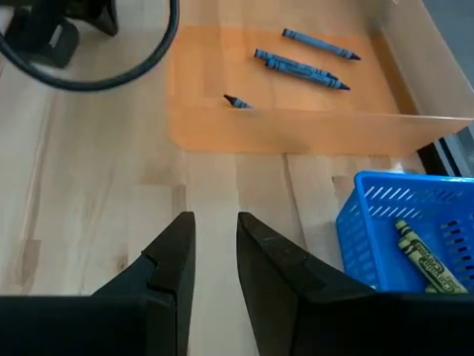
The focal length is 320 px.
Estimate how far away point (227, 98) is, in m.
0.311
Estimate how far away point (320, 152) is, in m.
0.292
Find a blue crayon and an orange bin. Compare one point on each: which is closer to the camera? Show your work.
Blue crayon: at (304, 39), depth ~ 35.8 cm
Orange bin: at (409, 103), depth ~ 32.3 cm
Comparison: 32.3 < 35.8
Closer to the camera: orange bin
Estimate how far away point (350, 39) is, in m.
0.376
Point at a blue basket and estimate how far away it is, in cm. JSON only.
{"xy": [453, 209], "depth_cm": 25.3}
